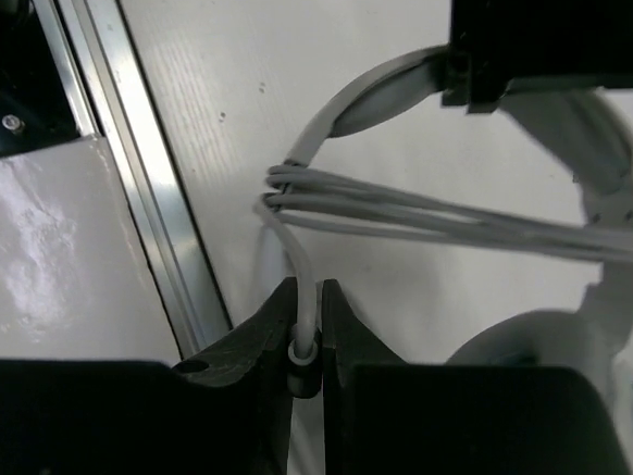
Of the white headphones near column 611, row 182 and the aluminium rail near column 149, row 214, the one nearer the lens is the white headphones.
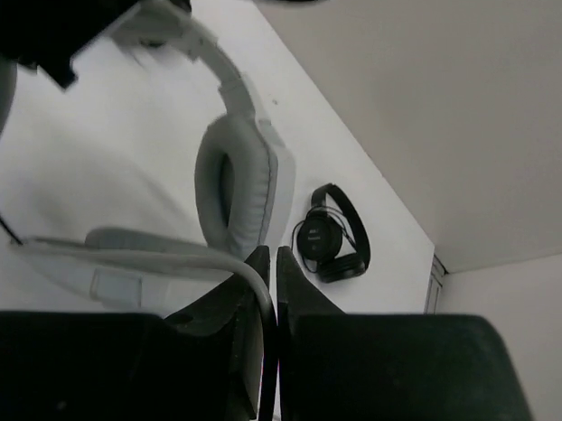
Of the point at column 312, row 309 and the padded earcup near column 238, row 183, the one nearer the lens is the point at column 312, row 309.
